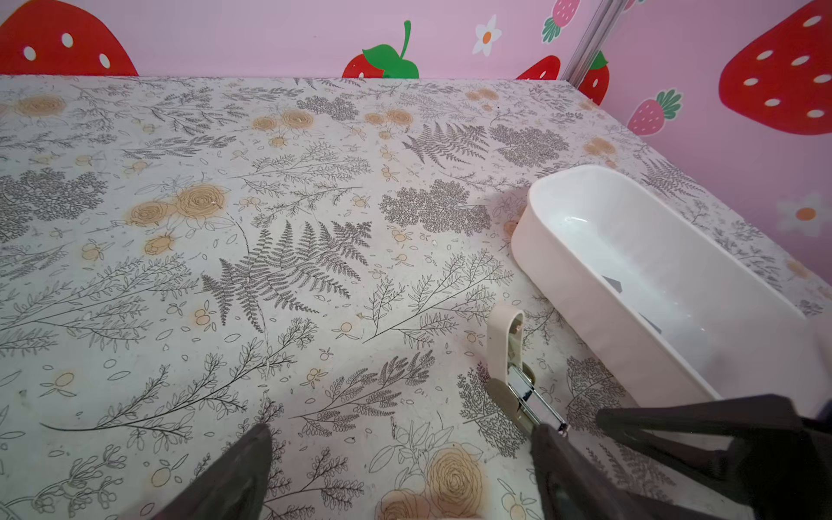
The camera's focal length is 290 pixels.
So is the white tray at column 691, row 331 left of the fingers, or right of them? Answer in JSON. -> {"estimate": "right"}
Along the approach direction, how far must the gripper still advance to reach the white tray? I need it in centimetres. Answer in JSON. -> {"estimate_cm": 17.7}
